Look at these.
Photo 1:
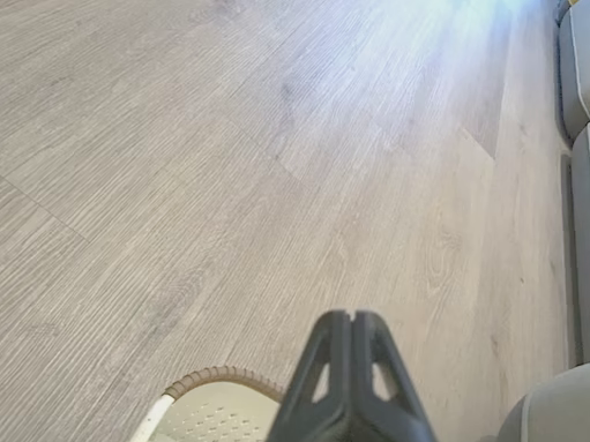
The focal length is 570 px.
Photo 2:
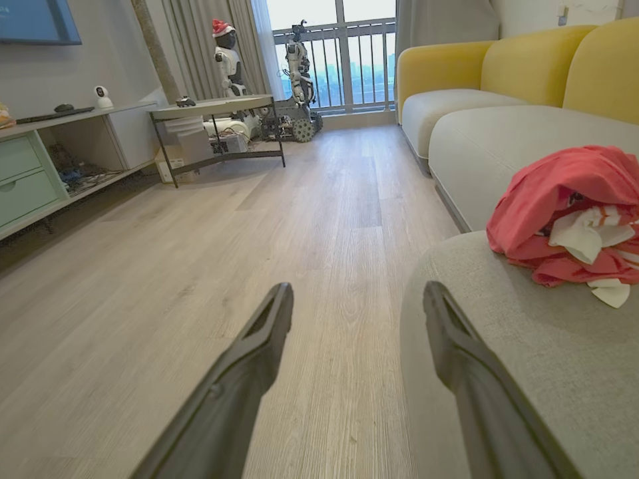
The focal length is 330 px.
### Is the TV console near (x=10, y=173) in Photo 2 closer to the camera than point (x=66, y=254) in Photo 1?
No.

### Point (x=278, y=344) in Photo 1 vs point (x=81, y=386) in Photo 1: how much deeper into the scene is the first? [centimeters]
15.5 cm.

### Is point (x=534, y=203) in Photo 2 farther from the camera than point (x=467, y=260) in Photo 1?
No.

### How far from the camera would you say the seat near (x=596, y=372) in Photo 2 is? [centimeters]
22.9 cm.

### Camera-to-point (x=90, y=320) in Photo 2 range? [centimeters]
106.9 cm.

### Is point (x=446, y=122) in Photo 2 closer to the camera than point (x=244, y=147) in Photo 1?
No.

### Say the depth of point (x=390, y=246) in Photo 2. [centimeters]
118.4 cm.

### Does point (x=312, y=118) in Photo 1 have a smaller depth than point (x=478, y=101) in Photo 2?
Yes.

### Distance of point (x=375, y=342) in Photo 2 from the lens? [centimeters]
78.8 cm.

